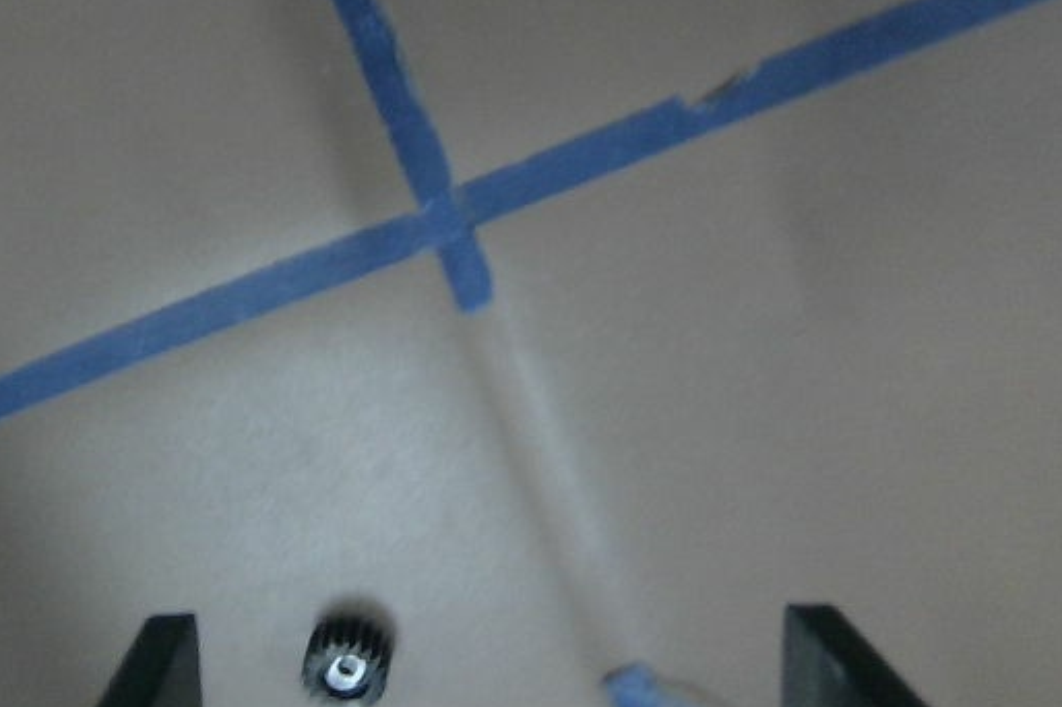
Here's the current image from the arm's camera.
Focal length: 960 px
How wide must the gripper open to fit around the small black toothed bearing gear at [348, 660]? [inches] 0.8
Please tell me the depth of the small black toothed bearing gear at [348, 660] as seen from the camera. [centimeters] 24.3
